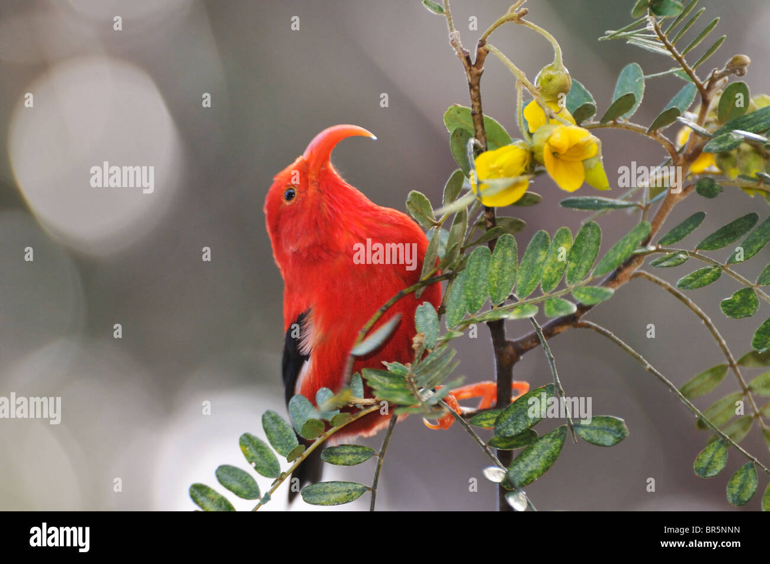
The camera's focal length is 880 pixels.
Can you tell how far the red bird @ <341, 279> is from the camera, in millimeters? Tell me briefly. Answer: Along the camera's viewing axis, the red bird @ <341, 279> is 265 mm out.
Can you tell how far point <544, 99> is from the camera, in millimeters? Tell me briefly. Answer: Along the camera's viewing axis, point <544, 99> is 213 mm out.
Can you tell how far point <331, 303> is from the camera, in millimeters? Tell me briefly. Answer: Along the camera's viewing axis, point <331, 303> is 268 mm out.
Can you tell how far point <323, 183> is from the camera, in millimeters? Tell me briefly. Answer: Along the camera's viewing axis, point <323, 183> is 266 mm out.
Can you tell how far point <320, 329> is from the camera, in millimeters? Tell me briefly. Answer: Along the camera's viewing axis, point <320, 329> is 273 mm out.
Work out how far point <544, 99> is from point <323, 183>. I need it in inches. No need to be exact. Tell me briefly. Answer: The direct distance between point <544, 99> and point <323, 183> works out to 3 in.
